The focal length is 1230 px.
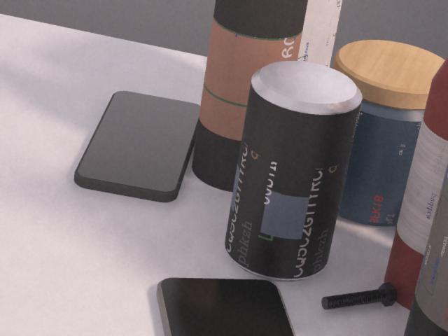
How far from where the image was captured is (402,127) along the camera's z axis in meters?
0.79

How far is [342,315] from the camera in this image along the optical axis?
72.9cm

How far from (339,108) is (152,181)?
17.3 cm

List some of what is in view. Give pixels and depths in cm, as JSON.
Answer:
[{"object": "bolt", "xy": [362, 297], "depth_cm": 73.3}]

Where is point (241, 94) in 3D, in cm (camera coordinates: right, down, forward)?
(1.2, -4.9, 80.6)

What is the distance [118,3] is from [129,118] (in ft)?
7.59

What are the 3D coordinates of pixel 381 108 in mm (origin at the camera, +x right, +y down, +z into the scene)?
(101, -38, 786)

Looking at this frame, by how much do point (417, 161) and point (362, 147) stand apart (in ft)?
0.28

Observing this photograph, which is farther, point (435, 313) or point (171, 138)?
point (171, 138)

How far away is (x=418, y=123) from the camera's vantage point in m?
0.79

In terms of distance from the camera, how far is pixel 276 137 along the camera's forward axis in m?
0.70

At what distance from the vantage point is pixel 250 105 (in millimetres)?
717

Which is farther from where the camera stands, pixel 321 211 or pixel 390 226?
pixel 390 226

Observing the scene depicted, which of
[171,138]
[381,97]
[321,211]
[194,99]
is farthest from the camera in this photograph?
[194,99]

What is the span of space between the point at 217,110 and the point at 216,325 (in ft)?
0.60

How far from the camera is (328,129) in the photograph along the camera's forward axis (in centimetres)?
70.0

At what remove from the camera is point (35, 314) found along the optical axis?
68.8 cm

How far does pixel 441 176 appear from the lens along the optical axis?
70.1 cm
